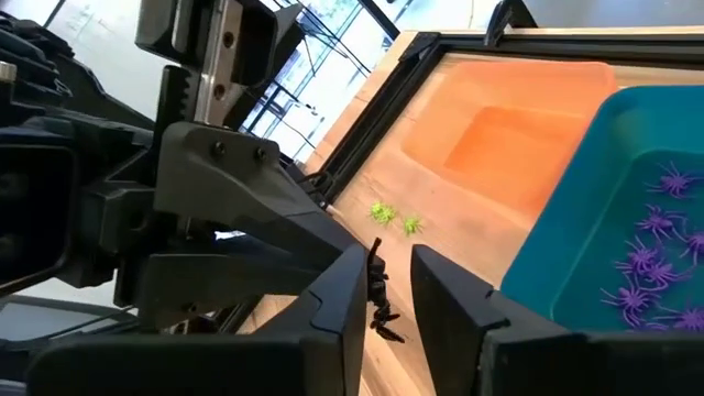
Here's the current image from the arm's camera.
(1) Quick one: in the image, is the spider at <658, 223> down or up from the teal bin at <644, 135>?
Solution: down
(2) Given the orange bin at <495, 136>, is the spider left or right of it in the image?
Solution: right
(3) Tell me: which way should the gripper move sideways to line up with the teal bin at <644, 135>, left or right?
Solution: right
